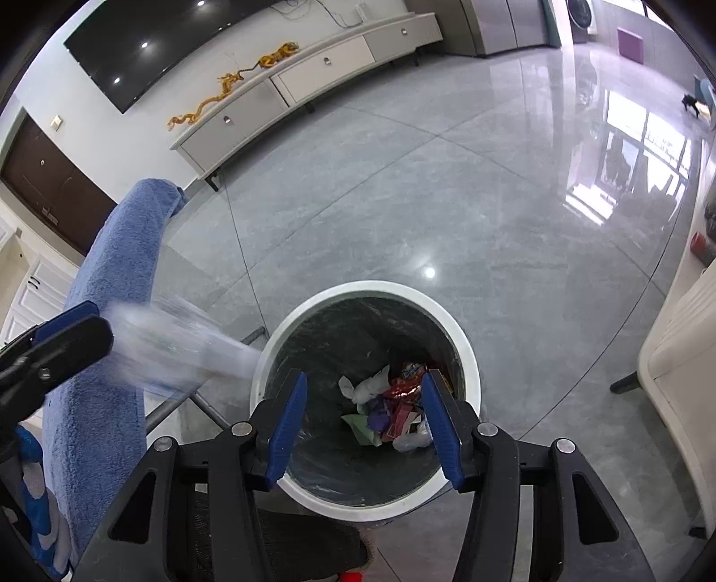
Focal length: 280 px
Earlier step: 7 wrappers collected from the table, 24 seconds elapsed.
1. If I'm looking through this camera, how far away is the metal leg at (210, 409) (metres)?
0.38m
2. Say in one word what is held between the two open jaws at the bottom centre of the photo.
Nothing
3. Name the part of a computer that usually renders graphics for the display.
The graphics processor (GPU)
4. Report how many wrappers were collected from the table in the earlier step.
7 wrappers were collected from the table.
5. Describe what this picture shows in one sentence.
A gripper's blue-padded jaws are open over a lined bin holding crumpled wrappers, in a living room with a wall-mounted TV, a long low cabinet and a blue-covered seat, while something white blurs past on the left.
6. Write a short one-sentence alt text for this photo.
Open gripper jaws hover by a white-rimmed trash bin on a shiny grey tiled floor.
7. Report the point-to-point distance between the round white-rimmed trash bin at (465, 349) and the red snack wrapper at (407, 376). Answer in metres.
0.15m
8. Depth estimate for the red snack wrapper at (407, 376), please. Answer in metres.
0.36m
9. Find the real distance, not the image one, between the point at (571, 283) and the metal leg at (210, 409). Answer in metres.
0.70m
